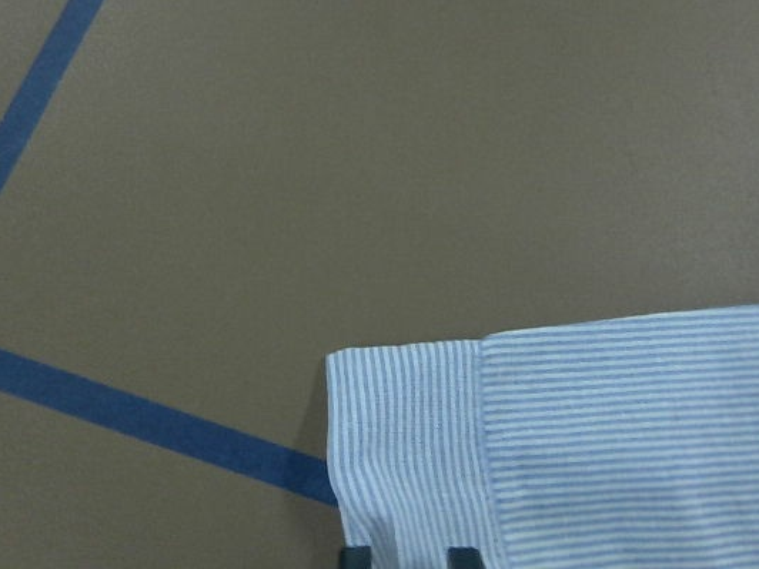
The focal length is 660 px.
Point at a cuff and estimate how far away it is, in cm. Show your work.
Position in the image: (407, 441)
Endpoints: (329, 468), (478, 452)
Size in pixels = sqrt((478 - 329)^2 + (468 - 452)^2) = 150 px
Real size: about 3.9 cm
Depth = focal length * real size / size in pixels = 660 * 3.9 / 150 = 17.2 cm
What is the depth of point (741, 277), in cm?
20.5
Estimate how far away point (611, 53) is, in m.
0.23
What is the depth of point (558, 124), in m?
0.21
